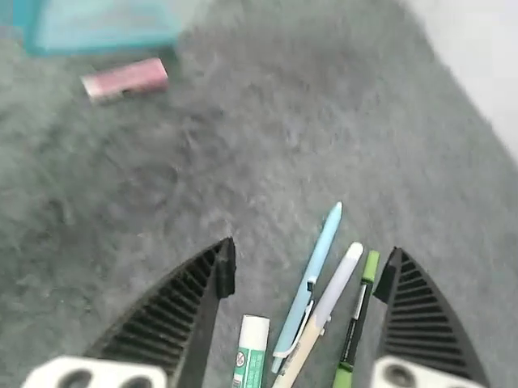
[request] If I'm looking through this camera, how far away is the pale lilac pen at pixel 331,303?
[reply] 29.0 centimetres
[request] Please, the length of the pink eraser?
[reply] 6.3 centimetres
